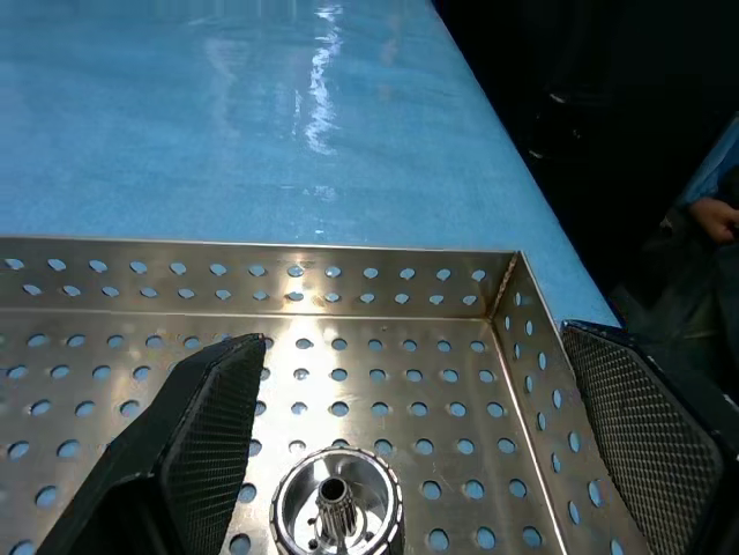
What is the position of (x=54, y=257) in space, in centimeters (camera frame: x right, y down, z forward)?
(-13.9, -1.1, 19.7)

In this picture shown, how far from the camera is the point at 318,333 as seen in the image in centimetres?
22.2

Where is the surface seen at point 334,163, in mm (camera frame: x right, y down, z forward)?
(-27, -87, 335)

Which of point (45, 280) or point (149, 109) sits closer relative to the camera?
point (45, 280)

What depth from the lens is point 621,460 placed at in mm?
83

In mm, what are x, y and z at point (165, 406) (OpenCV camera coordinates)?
(-31, 19, 69)

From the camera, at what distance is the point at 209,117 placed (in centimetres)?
36.3

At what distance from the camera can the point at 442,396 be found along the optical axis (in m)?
0.205

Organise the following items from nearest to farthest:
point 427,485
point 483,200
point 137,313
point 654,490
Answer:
point 654,490, point 427,485, point 137,313, point 483,200

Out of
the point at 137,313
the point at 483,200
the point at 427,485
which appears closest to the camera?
the point at 427,485

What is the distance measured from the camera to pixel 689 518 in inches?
2.55

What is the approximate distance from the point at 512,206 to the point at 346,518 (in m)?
0.245

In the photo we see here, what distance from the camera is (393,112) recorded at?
0.400 m

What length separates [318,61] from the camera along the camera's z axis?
1.509ft

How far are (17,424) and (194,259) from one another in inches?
3.74

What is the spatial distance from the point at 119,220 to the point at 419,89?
0.300 metres

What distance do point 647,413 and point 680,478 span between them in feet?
0.034

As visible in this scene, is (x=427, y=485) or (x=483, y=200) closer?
(x=427, y=485)

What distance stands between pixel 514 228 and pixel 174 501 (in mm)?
278

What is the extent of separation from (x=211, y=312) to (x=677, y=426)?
20.2cm

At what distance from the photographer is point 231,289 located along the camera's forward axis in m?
0.216

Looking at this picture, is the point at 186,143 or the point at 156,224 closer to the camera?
the point at 156,224

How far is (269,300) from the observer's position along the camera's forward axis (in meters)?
0.221
